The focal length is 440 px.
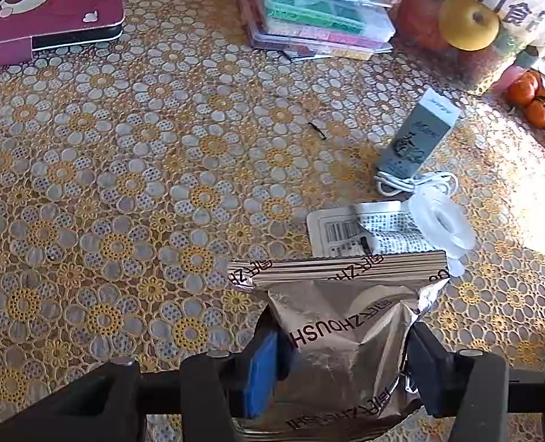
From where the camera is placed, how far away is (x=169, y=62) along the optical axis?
340 mm

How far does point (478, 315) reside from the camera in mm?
284

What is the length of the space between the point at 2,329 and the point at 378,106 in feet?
1.13

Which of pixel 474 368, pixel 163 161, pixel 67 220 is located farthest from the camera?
pixel 163 161

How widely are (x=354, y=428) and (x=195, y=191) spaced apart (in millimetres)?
187

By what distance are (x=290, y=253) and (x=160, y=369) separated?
0.11m

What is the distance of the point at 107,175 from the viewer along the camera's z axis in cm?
26.8

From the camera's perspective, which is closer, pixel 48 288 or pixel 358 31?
pixel 48 288

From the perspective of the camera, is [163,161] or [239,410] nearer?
[239,410]

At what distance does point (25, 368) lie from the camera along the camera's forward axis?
0.19 m

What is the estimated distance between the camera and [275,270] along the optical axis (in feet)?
0.53

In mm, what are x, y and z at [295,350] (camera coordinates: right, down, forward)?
(7, 41, 134)

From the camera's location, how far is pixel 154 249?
0.25 m

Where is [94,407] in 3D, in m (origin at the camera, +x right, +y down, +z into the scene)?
(-0.039, 0.039, 0.082)

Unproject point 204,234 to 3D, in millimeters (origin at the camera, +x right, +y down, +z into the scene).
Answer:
(-42, 8, 264)

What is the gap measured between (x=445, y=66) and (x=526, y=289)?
275mm

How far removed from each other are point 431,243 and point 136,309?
7.71 inches

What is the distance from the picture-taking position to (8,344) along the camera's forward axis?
7.72 inches

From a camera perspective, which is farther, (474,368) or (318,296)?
(318,296)

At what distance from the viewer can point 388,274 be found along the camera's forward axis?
0.519ft

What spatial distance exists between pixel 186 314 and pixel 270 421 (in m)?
0.11

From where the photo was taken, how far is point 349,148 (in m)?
0.34

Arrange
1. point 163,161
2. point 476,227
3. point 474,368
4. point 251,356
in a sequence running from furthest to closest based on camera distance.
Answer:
point 476,227 → point 163,161 → point 251,356 → point 474,368
